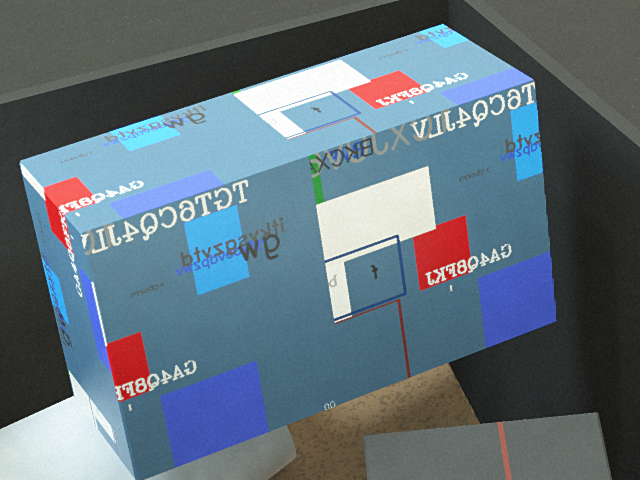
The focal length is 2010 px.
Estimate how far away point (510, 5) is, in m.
3.20
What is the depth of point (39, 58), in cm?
310.2
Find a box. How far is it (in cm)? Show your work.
Position in the image: (294, 244)
Opposite edges: (58, 327), (542, 171)
Apparent size = √((542 - 58)² + (327 - 171)²) = 509 px
Actual size ≈ 17.8 cm
Distance from the camera = focal length · actual size / apparent size = 2010 · 17.8 / 509 = 70.3 cm
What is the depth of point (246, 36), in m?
0.80
